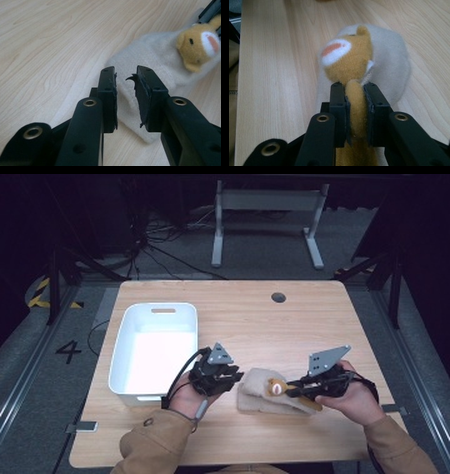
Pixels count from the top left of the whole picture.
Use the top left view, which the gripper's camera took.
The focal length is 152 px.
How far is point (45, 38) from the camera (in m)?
0.259
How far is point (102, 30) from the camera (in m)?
0.278
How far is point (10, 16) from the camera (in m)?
0.280
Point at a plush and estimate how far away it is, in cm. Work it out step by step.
Position in the image: (197, 41)
Edges: (192, 26), (218, 51)
Span in the image = √((218 − 192)² + (51 − 26)²) = 36 px
Physical span ≈ 3.3 cm
Distance from the camera = focal length × physical span / span in the image = 152 × 3.3 / 36 = 13.9 cm
